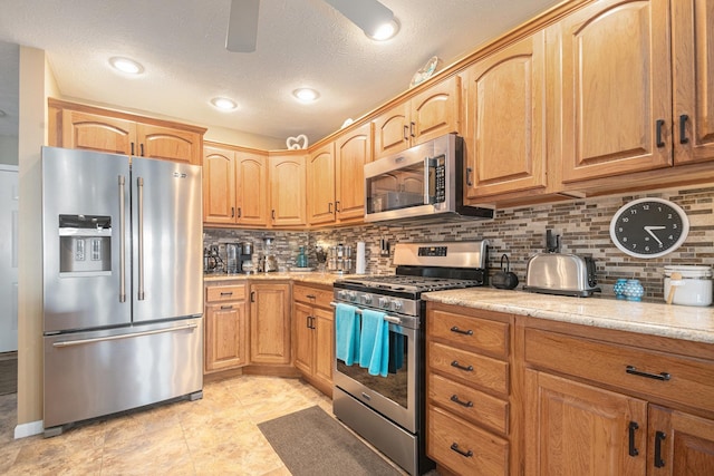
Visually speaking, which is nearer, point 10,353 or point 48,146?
point 48,146

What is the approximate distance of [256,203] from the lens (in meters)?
3.45

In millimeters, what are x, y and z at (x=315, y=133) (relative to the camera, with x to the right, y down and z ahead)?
(-482, -1208, 3840)

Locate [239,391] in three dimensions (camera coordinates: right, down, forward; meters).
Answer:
(-0.96, 1.26, 2.72)

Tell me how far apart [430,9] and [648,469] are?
86.4 inches

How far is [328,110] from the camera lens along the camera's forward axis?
3240mm

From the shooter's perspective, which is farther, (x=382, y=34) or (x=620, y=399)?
(x=382, y=34)

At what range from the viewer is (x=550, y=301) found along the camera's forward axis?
146 cm

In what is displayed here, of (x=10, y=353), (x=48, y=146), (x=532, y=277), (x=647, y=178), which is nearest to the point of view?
(x=647, y=178)

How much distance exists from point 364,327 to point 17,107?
3857mm

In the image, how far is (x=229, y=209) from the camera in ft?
10.8

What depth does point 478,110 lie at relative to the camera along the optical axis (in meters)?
1.87

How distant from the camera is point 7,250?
370 centimetres

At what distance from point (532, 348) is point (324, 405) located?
171 cm

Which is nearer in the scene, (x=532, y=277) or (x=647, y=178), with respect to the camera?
(x=647, y=178)

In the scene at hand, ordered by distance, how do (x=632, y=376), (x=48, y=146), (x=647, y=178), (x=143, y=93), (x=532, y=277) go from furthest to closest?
(x=143, y=93), (x=48, y=146), (x=532, y=277), (x=647, y=178), (x=632, y=376)

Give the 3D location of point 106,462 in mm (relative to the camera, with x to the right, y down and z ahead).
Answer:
(-1358, 1216, 1808)

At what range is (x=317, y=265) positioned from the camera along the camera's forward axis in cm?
382

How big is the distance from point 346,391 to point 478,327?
1.13m

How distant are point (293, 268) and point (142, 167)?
1897 mm

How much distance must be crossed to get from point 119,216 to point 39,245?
1.67 ft

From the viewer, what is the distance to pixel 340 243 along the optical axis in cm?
353

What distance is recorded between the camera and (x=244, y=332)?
2994mm
